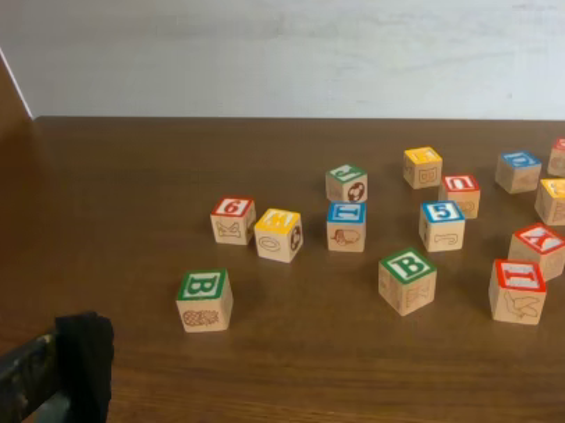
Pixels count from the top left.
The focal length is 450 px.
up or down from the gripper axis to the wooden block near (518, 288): down
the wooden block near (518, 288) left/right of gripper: right
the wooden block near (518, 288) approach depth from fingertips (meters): 0.164
